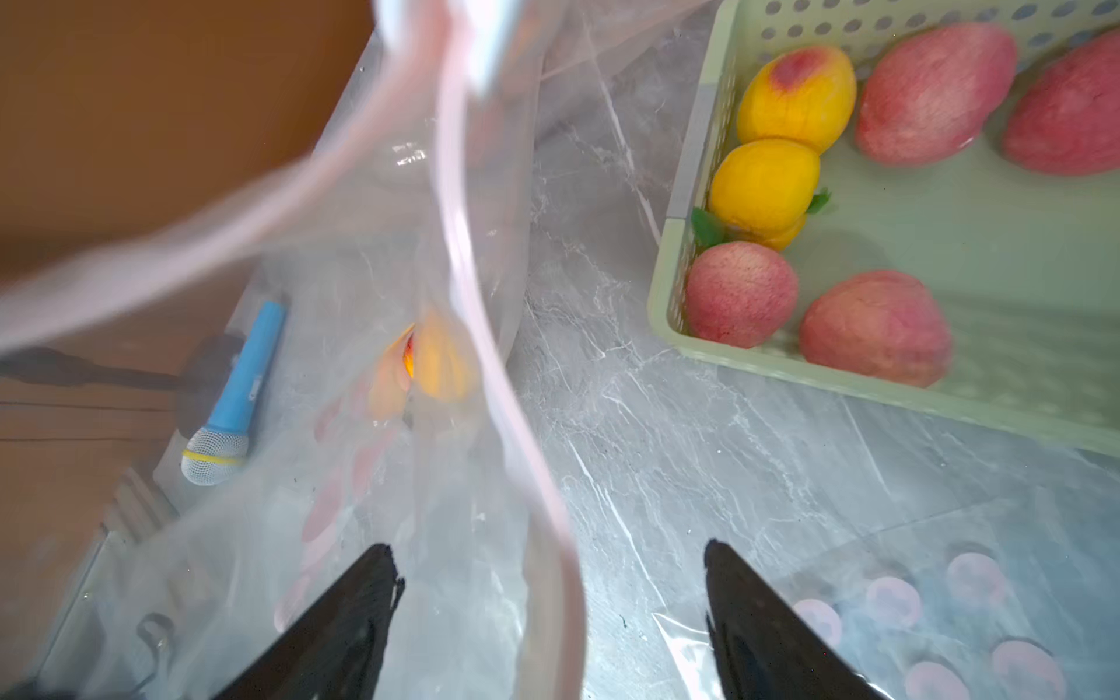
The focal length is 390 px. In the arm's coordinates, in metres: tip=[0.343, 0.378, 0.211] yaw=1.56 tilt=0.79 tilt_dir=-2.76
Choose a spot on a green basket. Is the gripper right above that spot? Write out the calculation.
Green basket: pixel (1005, 237)
Spot straight below the gripper: (650, 494)
Error right in the image ≈ 0.209 m
Error up in the image ≈ 0.139 m
Image right, in the arm's axes = (cos(yaw), sin(yaw)) = (cos(1.56), sin(1.56)) = (0.011, 1.000)
Image up, in the arm's axes = (-sin(yaw), cos(yaw)) = (-1.000, 0.011)
Move = error right × image right + error up × image up = 0.209 × (0.011, 1.000) + 0.139 × (-1.000, 0.011) = (-0.137, 0.211) m
Target = tip + move = (0.343, 0.378) + (-0.137, 0.211) = (0.206, 0.589) m
Length of the move = √((-0.137)² + 0.211²) = 0.252 m
Lined up (within 0.02 m)? 0.252 ≥ 0.02, so no
